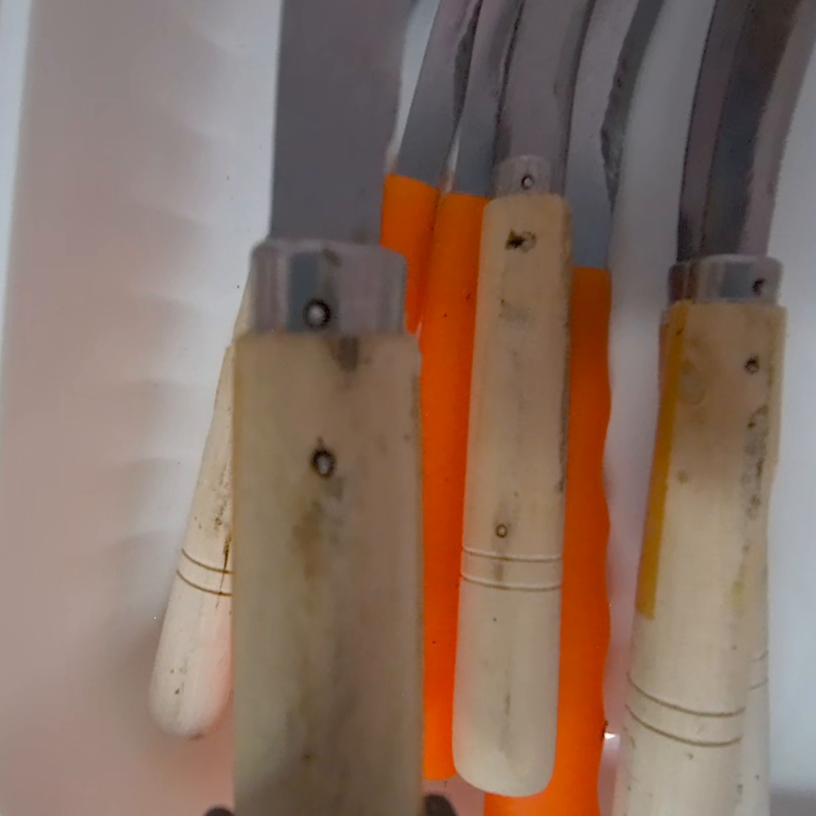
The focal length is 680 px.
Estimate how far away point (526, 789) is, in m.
0.15
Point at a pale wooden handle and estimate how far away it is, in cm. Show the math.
Position in the image: (519, 373)
Endpoints: (466, 492), (565, 496)
Size in the image = sqrt((565 - 466)^2 + (496 - 492)^2) = 99 px
Actual size: about 2.2 cm
Distance from the camera = focal length * actual size / size in the image = 680 * 2.2 / 99 = 15.1 cm
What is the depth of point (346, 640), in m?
0.07
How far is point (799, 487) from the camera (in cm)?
17.2
